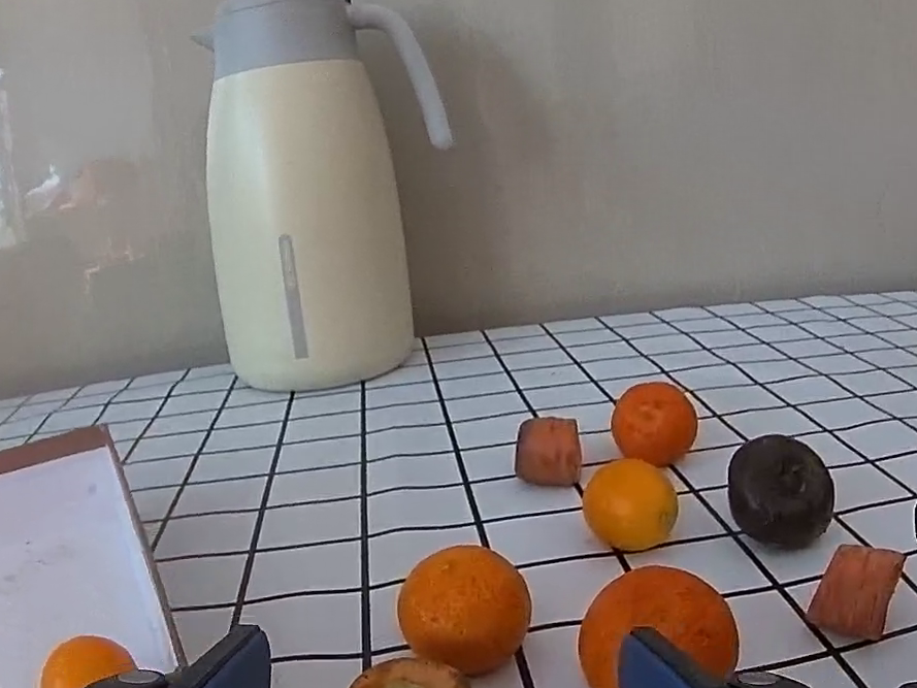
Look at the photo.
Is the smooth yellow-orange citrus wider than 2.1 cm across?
Yes.

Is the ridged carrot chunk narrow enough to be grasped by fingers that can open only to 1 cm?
No.

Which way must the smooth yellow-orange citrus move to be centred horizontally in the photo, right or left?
Left.

